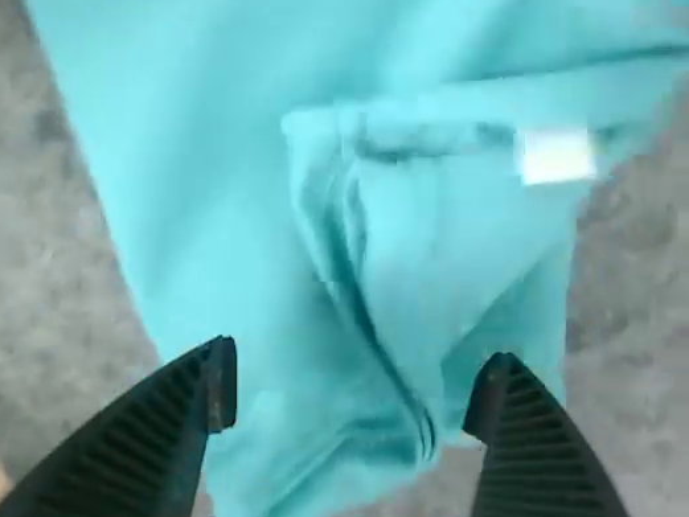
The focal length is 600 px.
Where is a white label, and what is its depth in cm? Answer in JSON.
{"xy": [554, 155], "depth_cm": 15.2}
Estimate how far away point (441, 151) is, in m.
0.15
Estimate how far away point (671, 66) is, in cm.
15.2
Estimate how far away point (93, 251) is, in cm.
18.1
